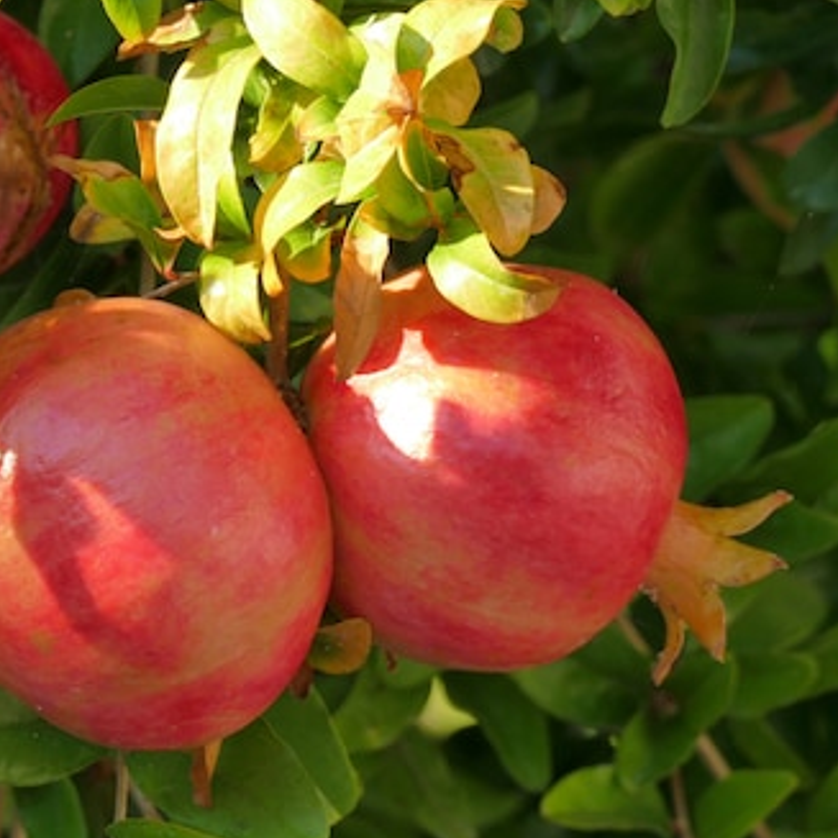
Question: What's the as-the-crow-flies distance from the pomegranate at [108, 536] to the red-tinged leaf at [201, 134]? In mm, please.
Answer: 79 mm

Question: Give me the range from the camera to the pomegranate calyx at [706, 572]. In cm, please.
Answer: 68.0 cm

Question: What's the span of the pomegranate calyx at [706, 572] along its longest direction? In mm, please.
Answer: 45 mm

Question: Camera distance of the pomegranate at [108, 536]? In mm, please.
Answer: 615 mm

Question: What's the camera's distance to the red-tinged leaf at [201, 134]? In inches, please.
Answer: 24.9 in

